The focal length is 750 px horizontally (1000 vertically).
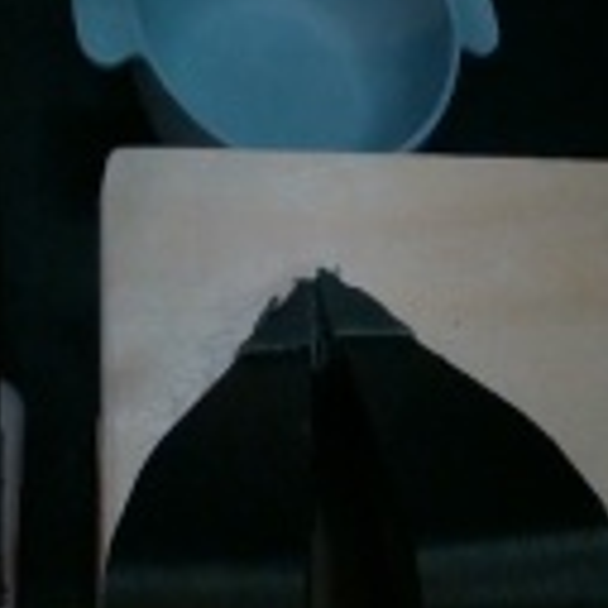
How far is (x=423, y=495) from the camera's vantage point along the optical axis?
8.3 cm

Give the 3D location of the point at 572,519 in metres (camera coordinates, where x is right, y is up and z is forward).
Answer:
(0.027, -0.016, 0.077)

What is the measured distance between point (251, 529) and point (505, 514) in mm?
26

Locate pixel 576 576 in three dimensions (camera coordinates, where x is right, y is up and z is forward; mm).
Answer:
(26, -20, 74)

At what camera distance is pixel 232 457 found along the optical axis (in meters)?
0.089

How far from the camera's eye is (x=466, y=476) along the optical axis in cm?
8.4

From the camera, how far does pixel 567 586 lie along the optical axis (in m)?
0.074

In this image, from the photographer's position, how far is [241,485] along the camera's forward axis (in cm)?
8.4

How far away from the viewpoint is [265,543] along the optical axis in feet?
0.250

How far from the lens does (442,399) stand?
0.099 meters

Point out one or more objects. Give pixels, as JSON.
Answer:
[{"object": "blue bowl", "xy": [280, 16]}]

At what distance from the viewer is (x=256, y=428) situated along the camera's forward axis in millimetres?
95
